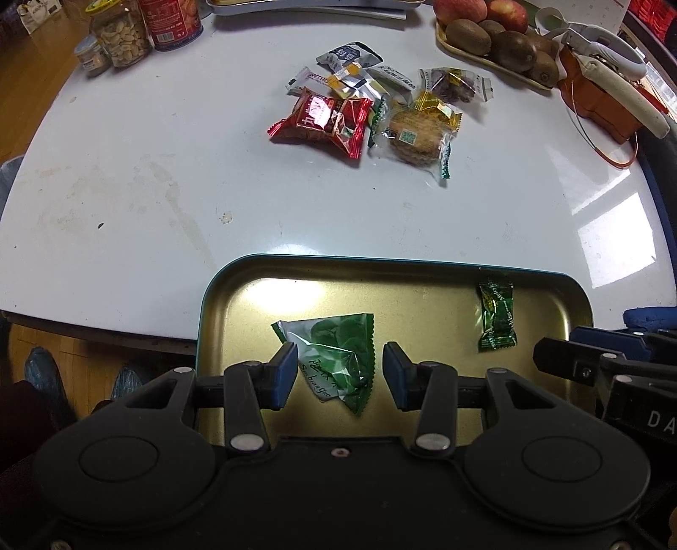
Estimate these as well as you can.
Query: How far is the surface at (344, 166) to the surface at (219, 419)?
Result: 22.6 cm
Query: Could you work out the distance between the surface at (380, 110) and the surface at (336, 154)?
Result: 6.4 cm
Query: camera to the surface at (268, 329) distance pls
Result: 21.8 cm
